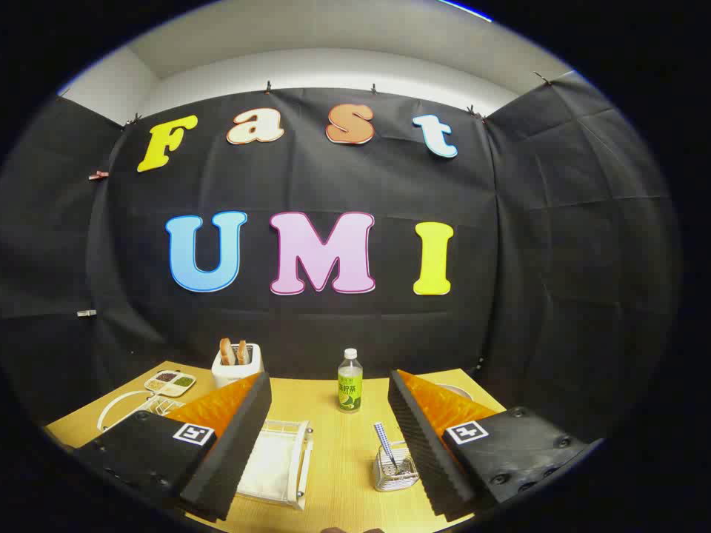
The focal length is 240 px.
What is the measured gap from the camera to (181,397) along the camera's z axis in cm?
48.0

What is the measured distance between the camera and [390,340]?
0.846 m

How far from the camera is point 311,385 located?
683mm

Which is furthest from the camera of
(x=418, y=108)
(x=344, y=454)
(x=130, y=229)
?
(x=418, y=108)

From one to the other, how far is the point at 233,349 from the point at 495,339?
3.352ft

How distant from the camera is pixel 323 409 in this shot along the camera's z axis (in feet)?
1.791

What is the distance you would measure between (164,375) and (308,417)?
1.767 ft

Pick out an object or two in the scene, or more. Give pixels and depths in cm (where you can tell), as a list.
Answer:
- green bottle [350,381]: 51.1 cm
- table [335,451]: 36.7 cm
- spoon [386,443]: 28.9 cm
- small metal basket [389,474]
- white wire dish rack [276,463]
- toaster [237,363]: 53.6 cm

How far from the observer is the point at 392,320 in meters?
0.849

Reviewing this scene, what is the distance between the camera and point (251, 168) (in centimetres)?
75.2

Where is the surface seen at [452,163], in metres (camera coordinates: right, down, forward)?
(0.419, -0.497, 0.883)

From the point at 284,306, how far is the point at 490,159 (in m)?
1.163

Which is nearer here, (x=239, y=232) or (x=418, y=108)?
(x=239, y=232)

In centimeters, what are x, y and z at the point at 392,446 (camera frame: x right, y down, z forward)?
(9.3, 44.5, 38.2)

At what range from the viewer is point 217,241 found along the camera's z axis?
73.7cm

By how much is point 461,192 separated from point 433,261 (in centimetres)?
35.8

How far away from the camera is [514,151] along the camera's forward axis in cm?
78.0

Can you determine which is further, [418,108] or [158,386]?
[418,108]
